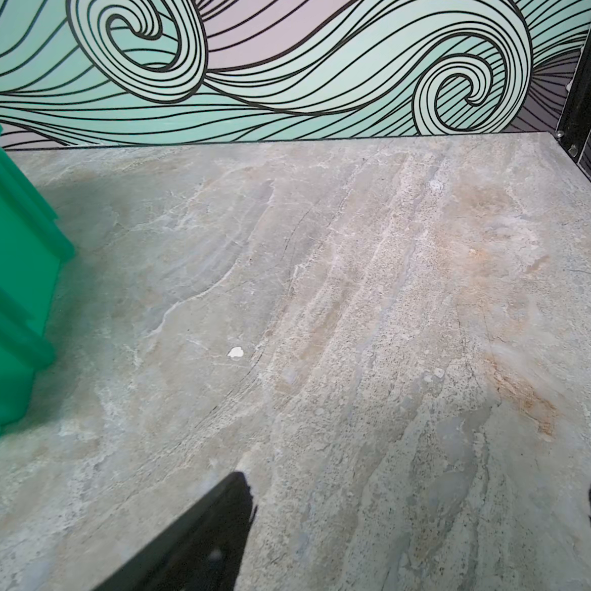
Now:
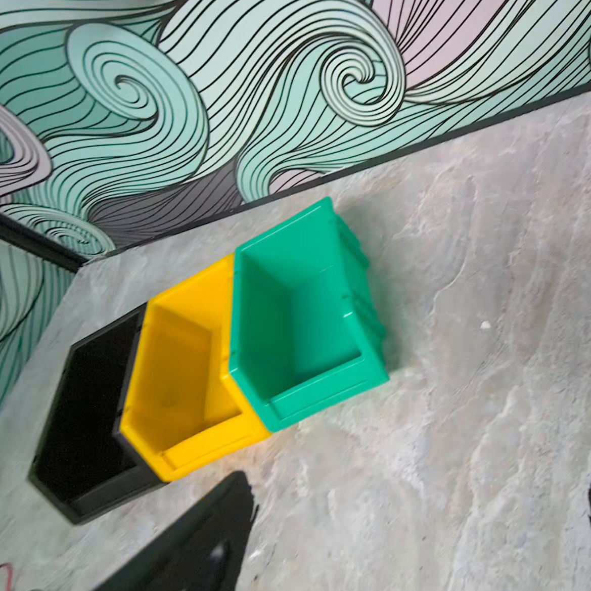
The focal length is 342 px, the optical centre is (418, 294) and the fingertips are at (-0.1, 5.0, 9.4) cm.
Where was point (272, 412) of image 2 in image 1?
out of view
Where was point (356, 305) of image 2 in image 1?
out of view
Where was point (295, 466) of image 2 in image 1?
out of view
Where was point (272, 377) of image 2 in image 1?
out of view
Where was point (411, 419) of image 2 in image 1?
[31, 523]
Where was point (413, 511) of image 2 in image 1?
out of view
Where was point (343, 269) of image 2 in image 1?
out of view
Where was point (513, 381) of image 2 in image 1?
[255, 436]
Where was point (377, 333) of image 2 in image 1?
[14, 351]
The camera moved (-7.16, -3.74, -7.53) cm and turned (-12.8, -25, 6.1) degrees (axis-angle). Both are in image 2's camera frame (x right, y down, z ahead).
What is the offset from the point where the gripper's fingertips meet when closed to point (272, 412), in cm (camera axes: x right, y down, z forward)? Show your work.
Match in image 1: out of view, so can't triangulate
Depth by eye ≈ 30.0 cm
Right of the camera ≈ -12.9 cm
Down from the camera ≈ 9.7 cm
From the fingertips = (right, down, depth) - fingertips = (-12.9, 9.7, 30.0) - (-0.1, 5.0, 9.4) = (-12.8, 4.7, 20.6) cm
Would closing now pinch that exact spot? no
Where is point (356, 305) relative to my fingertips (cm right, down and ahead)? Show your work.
Match in image 1: out of view, so can't triangulate
Depth by eye ≈ 28.4 cm
Right of the camera = (x - centre x) × depth / focal length = (356 - 418) × 28.4 / 342 = -5.1 cm
Down from the camera = (y - centre y) × depth / focal length = (305 - 294) × 28.4 / 342 = 0.9 cm
From the fingertips = (right, down, depth) - fingertips = (-5.1, 0.9, 28.4) - (-0.1, 5.0, 9.4) = (-5.0, -4.1, 19.0) cm
Would closing now pinch that exact spot? no
